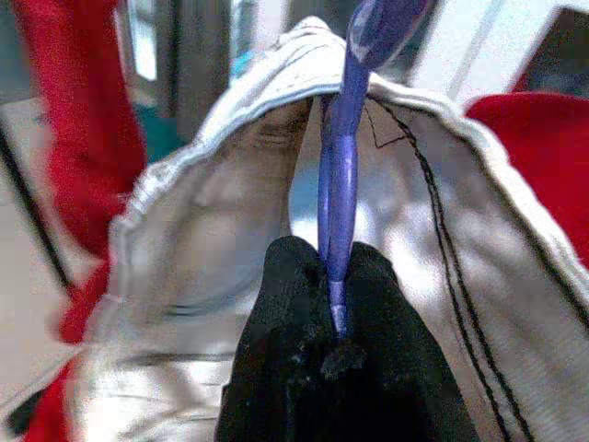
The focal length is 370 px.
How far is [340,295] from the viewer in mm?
76

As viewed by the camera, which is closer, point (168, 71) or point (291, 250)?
point (291, 250)

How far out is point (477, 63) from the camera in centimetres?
46.1

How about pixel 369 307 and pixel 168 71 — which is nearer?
pixel 369 307

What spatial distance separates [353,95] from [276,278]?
3.8 cm

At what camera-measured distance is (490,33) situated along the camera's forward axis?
0.436 meters

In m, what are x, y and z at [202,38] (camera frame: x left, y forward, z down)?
(0.228, 0.911, -0.438)

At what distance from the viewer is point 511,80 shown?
454 millimetres

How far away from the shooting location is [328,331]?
0.217 feet

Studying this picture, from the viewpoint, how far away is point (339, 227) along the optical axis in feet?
0.254

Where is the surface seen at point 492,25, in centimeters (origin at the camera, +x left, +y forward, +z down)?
(-22.9, 43.0, -22.2)

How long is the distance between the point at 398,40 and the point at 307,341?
2.02 inches

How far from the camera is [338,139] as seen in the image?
0.245 ft

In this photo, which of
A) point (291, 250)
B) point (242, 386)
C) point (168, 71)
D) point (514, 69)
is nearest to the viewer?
point (242, 386)

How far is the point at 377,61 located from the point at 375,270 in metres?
0.040

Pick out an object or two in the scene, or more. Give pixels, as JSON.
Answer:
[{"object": "purple hanger", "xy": [342, 176]}]

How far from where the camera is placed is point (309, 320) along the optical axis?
0.065 meters
